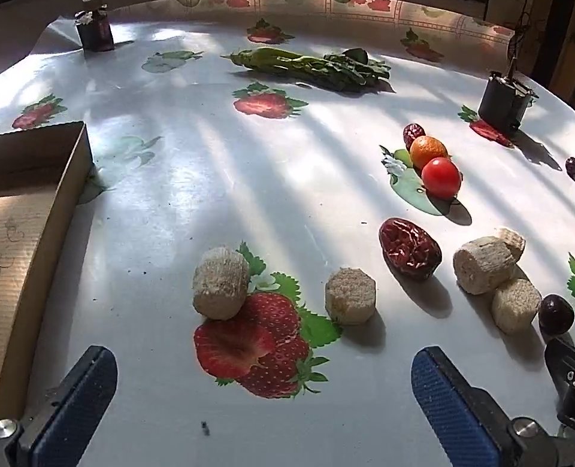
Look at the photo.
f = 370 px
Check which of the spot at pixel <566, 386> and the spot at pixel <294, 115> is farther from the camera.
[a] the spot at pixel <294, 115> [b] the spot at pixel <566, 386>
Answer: [a] the spot at pixel <294, 115>
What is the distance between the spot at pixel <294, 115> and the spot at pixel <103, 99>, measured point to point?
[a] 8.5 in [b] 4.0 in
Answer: [a] 8.5 in
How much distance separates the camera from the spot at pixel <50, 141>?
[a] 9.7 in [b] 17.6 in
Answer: [a] 9.7 in
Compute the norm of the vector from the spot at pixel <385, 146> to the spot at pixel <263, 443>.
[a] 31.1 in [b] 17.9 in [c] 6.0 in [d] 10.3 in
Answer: [d] 10.3 in
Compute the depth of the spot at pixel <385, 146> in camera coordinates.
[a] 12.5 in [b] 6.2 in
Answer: [a] 12.5 in
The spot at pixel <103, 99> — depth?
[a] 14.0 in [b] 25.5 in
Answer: [a] 14.0 in
